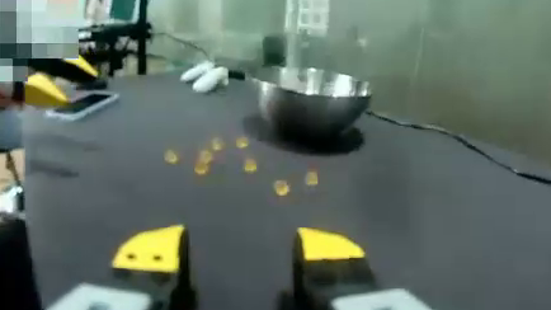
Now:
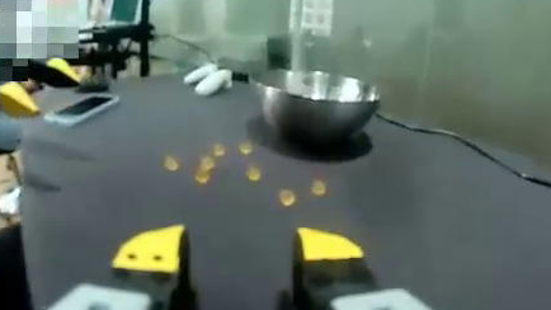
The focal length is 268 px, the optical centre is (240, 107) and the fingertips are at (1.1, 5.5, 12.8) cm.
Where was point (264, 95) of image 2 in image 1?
[260, 91]
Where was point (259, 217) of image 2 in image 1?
[257, 212]
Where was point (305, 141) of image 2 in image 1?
[300, 135]
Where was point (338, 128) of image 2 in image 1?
[331, 123]
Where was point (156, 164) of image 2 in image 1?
[157, 158]
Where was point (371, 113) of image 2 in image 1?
[362, 109]
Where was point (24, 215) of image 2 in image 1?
[28, 210]
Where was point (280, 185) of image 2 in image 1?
[275, 176]
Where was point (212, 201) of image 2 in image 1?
[211, 193]
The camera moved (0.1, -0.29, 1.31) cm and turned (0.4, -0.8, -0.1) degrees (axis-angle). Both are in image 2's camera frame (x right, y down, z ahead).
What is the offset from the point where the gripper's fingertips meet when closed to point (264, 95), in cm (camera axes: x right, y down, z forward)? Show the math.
Same point in image 1: (260, 91)
Lens distortion: small
With the camera's turn undone = (260, 91) rotated by (-0.4, 0.8, 0.1) degrees = (264, 93)
Parallax in y = 93 − 95 = -2 px, too small to triangulate
Estimated depth ≈ 34.5 cm
Right of the camera = (x − centre x) × depth / focal length = (264 − 240) × 34.5 / 268 = 3.1 cm
Down from the camera = (y − centre y) × depth / focal length = (95 − 107) × 34.5 / 268 = -1.5 cm
From the fingertips = (right, down, depth) − fingertips = (3.1, -1.5, 34.5) − (1.1, 5.5, 12.8) = (2.0, -7.0, 21.7) cm
Would closing now pinch that exact spot? no
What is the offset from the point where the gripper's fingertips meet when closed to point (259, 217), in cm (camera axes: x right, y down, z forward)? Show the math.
Same point in image 1: (257, 212)
Lens distortion: small
With the camera's turn undone = (257, 212) rotated by (-0.4, 0.8, 0.1) degrees = (261, 214)
Parallax in y = 214 − 217 = -3 px, too small to triangulate
Estimated depth ≈ 22.9 cm
Right of the camera ≈ 1.7 cm
Down from the camera ≈ 10.0 cm
From the fingertips = (right, down, depth) − fingertips = (1.7, 10.0, 22.9) − (1.1, 5.5, 12.8) = (0.6, 4.5, 10.1) cm
Would closing now pinch that exact spot? no
